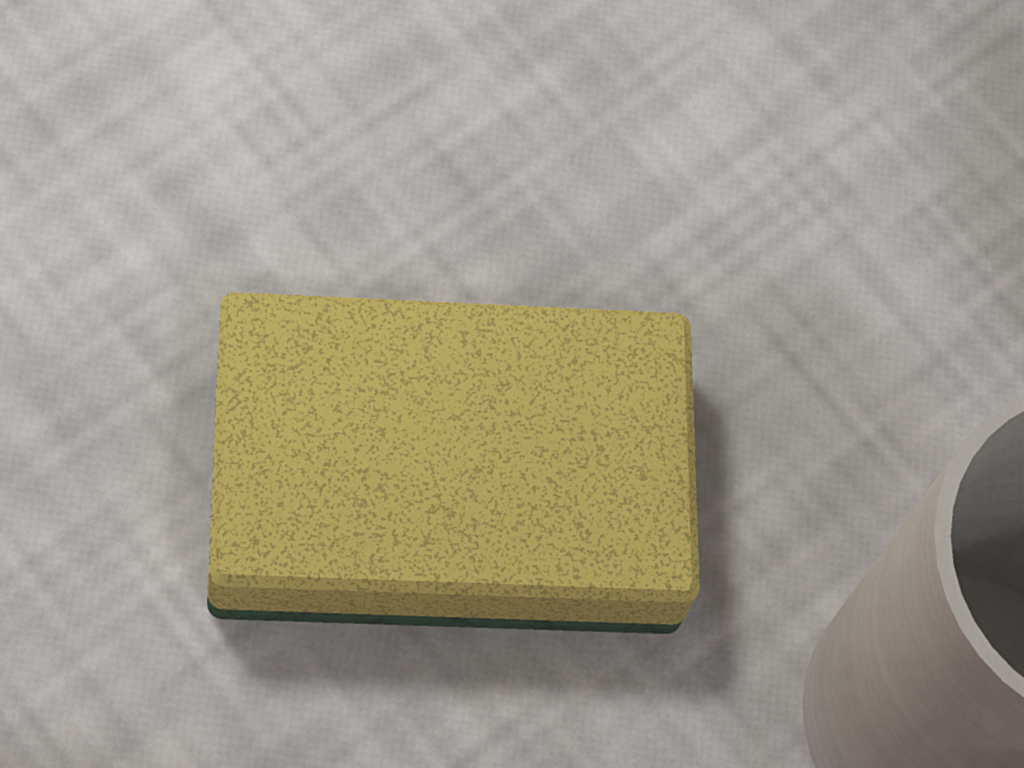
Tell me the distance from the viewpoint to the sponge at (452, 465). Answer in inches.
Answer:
22.5 inches.
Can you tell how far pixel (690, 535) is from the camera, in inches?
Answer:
22.6 inches.
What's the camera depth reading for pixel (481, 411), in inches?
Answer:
22.8 inches.
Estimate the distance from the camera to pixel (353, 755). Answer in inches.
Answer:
22.5 inches.
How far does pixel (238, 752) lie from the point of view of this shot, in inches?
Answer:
22.4 inches.
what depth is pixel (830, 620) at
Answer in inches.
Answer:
23.5 inches.
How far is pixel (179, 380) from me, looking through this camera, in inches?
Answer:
23.6 inches.
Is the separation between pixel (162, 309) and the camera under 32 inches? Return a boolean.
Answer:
True
